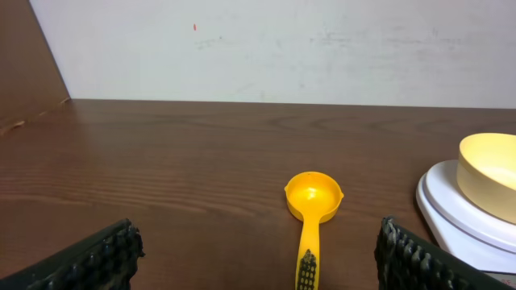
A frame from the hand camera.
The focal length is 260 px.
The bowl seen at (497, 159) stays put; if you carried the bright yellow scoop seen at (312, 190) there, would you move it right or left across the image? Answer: right
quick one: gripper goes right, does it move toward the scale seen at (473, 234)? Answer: yep
